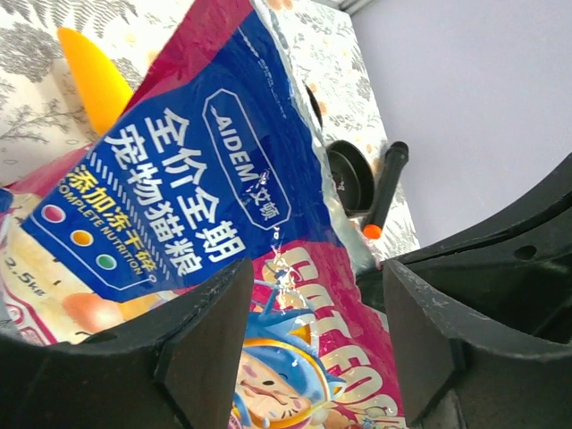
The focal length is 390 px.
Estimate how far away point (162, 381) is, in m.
0.065
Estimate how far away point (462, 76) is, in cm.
77.0
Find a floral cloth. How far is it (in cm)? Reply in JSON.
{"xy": [12, 115], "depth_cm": 34.5}
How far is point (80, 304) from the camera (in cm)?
26.0
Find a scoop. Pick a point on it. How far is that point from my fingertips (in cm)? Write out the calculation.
Where the fingertips would meet: at (316, 267), depth ≈ 14.9 cm
Scoop: at (105, 91), depth ≈ 37.3 cm
Ahead = object depth - fingertip depth = 37.3 - 14.9 = 22.4 cm
Right of the fingertips ≈ -21.0 cm
Down from the fingertips ≈ -14.3 cm
Total distance = √(ahead² + right² + down²) = √(22.4² + (-21.0)² + (-14.3)²) = 33.9 cm
